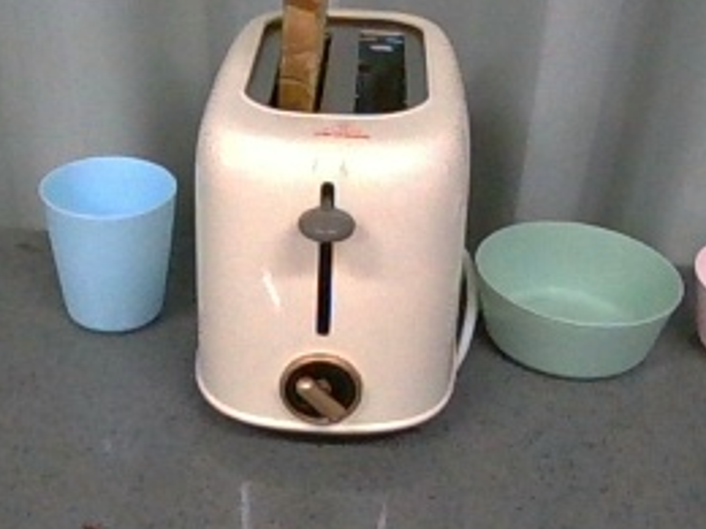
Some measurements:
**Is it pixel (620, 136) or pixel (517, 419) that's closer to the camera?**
pixel (517, 419)

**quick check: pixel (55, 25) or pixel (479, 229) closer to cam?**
pixel (55, 25)

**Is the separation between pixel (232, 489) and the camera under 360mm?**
nope

